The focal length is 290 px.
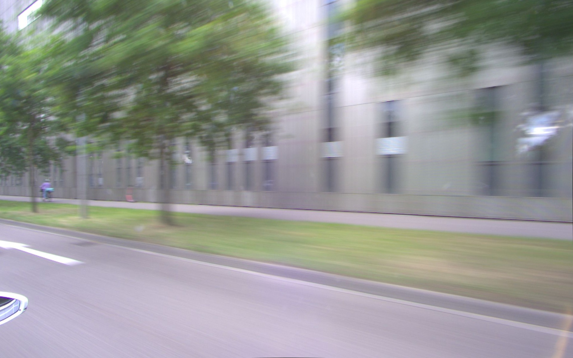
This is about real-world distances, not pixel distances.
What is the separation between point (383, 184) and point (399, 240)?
5311 mm

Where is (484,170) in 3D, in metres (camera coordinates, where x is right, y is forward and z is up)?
(6.97, 10.33, 0.47)

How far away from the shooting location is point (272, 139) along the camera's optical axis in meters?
12.3

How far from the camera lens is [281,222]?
33.1 ft

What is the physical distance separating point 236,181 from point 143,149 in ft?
18.6

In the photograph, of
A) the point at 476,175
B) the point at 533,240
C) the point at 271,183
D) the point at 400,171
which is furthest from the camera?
the point at 271,183

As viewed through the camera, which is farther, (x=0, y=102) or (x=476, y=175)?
(x=0, y=102)

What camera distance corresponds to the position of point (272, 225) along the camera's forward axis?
376 inches

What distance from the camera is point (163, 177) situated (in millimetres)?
8861

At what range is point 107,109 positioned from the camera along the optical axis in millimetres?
9804

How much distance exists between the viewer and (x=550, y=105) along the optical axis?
3.60m

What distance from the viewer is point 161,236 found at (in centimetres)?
754

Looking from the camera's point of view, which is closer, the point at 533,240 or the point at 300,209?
the point at 533,240

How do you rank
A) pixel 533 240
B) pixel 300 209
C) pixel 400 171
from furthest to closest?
pixel 300 209 → pixel 400 171 → pixel 533 240

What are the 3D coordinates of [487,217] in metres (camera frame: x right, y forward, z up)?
(7.03, 10.27, -1.11)

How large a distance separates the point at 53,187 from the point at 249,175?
18487 millimetres

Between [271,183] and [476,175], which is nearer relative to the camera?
[476,175]

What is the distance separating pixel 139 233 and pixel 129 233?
365 millimetres

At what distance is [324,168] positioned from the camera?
13543 mm

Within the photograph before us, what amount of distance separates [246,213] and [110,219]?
535cm

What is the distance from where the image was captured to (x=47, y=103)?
1369 centimetres

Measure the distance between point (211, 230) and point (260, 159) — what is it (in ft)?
24.8

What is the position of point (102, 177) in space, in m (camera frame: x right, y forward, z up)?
(-14.88, 23.68, 0.50)
